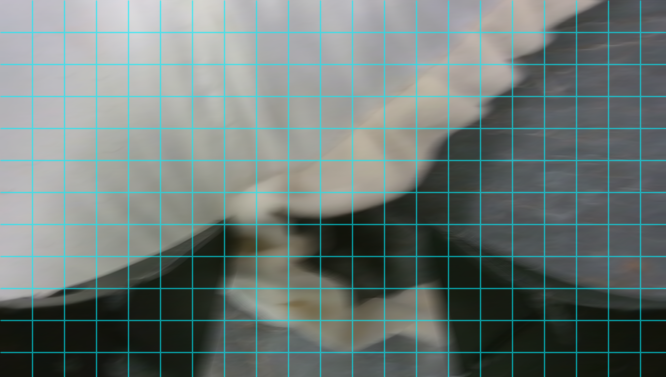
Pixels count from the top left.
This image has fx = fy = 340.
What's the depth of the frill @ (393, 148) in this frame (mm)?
166 mm
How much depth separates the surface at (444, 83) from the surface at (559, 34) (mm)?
105 mm
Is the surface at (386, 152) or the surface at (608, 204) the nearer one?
The surface at (386, 152)
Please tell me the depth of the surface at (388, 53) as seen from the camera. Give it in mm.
167 mm
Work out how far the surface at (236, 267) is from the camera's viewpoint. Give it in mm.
150 mm
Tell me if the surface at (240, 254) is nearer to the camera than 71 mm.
No
